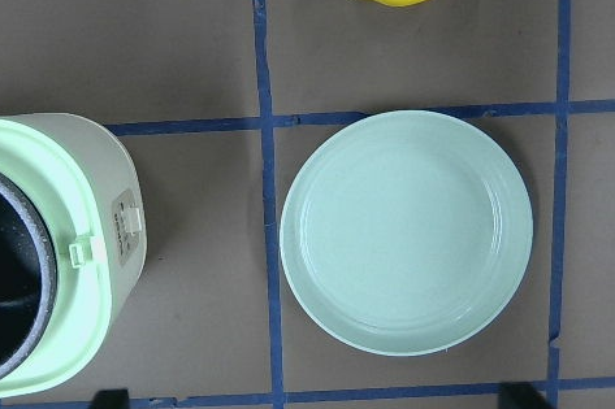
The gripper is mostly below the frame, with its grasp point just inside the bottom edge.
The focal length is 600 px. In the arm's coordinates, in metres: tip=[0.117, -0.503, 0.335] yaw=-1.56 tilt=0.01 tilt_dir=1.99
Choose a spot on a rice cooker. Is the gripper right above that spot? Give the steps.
Rice cooker: at (78, 194)
Where the gripper would land: (287, 214)
Error right in the image ≈ -0.118 m
Error up in the image ≈ 0.035 m
Image right, in the arm's axes = (cos(yaw), sin(yaw)) = (cos(-1.56), sin(-1.56)) = (0.011, -1.000)
Image up, in the arm's axes = (-sin(yaw), cos(yaw)) = (1.000, 0.011)
Move = error right * image right + error up * image up = -0.118 * (0.011, -1.000) + 0.035 * (1.000, 0.011) = (0.034, 0.118) m
Goal = tip + move = (0.117, -0.503) + (0.034, 0.118) = (0.151, -0.385) m
Length of the move = sqrt(0.034^2 + 0.118^2) = 0.123 m
Lined up (within 0.02 m)? 0.123 >= 0.02, so no
